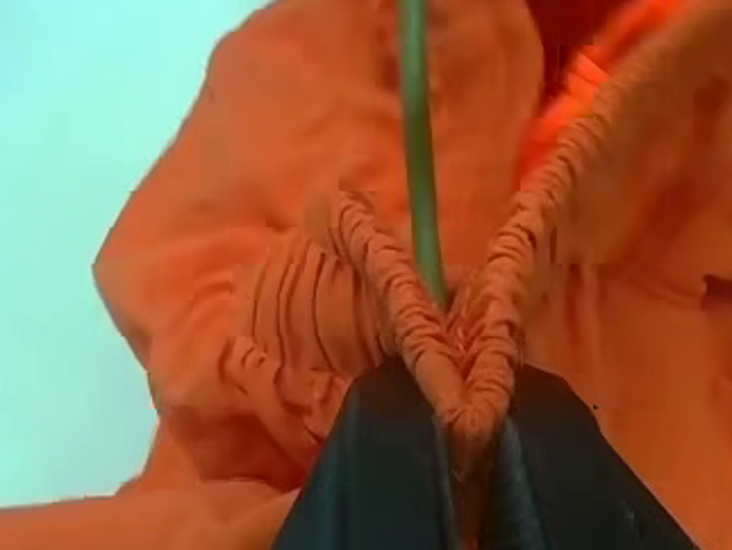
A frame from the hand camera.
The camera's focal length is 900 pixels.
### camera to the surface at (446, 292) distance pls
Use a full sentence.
The camera is separated from the surface at (446, 292) by 10.2 cm.

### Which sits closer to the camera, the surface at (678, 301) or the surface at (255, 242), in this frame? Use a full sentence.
Looking at the surface at (678, 301) and the surface at (255, 242), what sits nearer the lens is the surface at (255, 242).

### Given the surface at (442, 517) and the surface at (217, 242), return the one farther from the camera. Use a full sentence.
Of the surface at (442, 517) and the surface at (217, 242), the one with the larger depth is the surface at (217, 242).

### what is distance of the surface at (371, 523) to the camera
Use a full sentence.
The surface at (371, 523) sits 6.8 cm from the camera.

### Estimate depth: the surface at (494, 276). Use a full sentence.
From the viewpoint of this photo, the surface at (494, 276) is 9.2 cm away.

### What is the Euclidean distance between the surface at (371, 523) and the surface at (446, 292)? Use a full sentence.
Taking depth into account, the surface at (371, 523) and the surface at (446, 292) are 3.9 cm apart.

